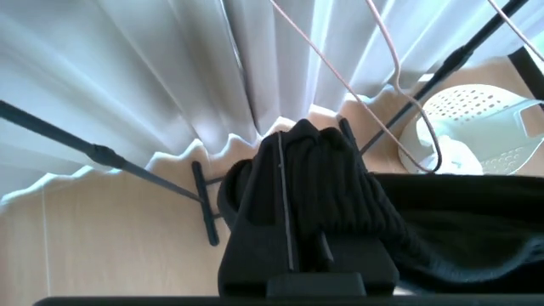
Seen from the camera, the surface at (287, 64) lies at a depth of 0.924 m.
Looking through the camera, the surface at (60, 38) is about 0.543 m away.
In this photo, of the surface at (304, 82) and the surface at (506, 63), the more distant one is the surface at (506, 63).
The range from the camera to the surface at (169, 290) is 1.219 m.
